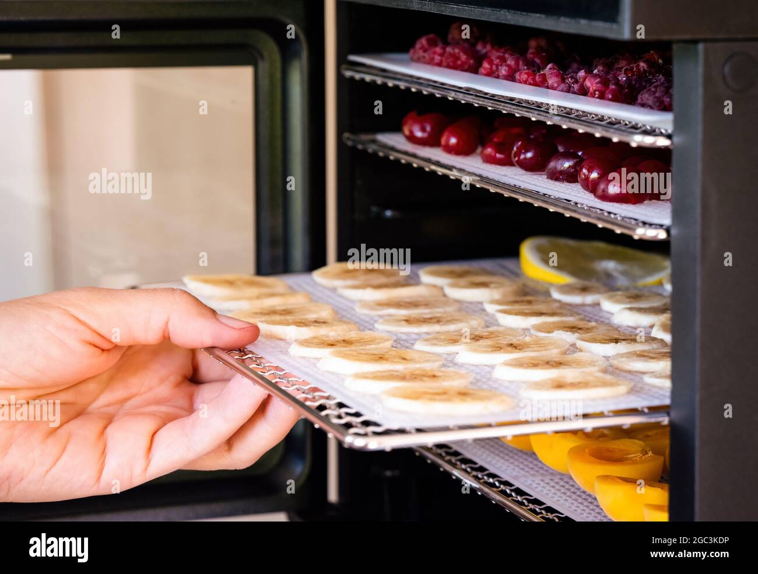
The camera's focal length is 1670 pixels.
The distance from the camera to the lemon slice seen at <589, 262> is 71.7 cm.
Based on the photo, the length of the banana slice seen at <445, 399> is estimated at 4.1 cm.
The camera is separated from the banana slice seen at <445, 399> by 51.5 cm.
